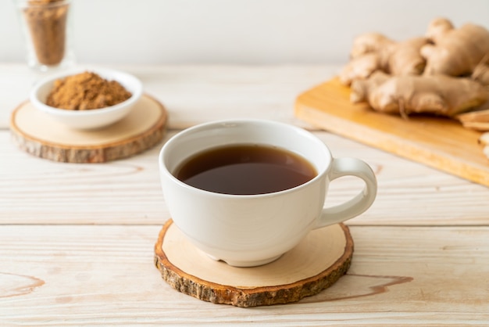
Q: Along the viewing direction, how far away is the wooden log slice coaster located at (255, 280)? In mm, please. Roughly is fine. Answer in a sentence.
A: It's about 551mm away.
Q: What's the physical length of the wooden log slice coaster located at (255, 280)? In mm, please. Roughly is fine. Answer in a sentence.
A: It comes to about 109mm.
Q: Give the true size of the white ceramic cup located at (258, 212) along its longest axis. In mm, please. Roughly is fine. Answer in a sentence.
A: That's around 118mm.
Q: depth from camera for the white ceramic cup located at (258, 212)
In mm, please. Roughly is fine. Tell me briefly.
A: Depth: 524mm.
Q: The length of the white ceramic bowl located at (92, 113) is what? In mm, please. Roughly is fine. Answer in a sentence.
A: It's about 80mm long.
